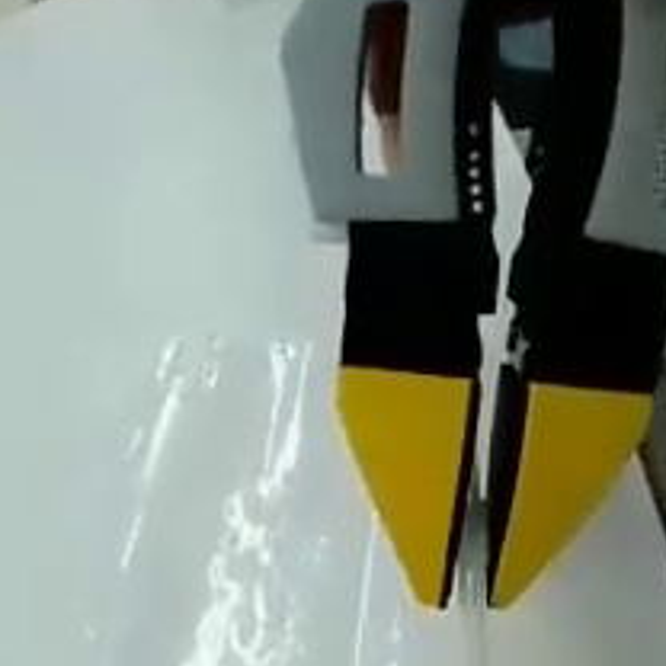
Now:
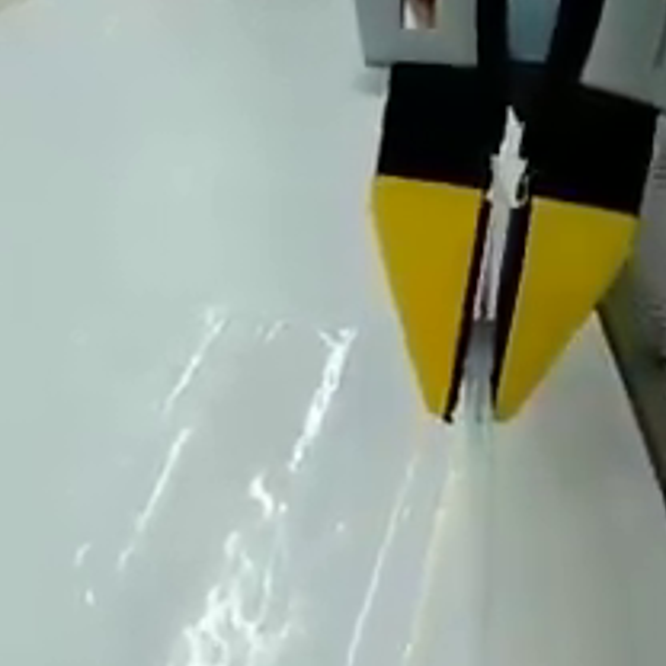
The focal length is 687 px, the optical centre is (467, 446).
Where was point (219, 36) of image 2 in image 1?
[211, 45]
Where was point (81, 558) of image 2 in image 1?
[70, 585]
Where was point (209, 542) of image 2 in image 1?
[198, 567]
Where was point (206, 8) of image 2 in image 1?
[193, 22]
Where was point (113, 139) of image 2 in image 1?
[103, 151]
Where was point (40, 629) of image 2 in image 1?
[29, 656]
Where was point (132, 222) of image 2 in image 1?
[121, 237]
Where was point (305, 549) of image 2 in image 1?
[296, 577]
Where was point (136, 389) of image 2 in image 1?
[124, 410]
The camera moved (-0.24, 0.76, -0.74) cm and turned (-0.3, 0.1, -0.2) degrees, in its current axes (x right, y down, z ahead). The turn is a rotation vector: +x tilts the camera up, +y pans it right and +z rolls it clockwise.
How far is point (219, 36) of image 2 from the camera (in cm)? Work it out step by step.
Same point in image 1: (211, 45)
Lens distortion: too large to triangulate
Depth by eye: about 41.5 cm
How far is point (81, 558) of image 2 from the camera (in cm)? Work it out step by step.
Same point in image 1: (70, 585)
Lens distortion: too large to triangulate
Depth by eye: about 24.0 cm
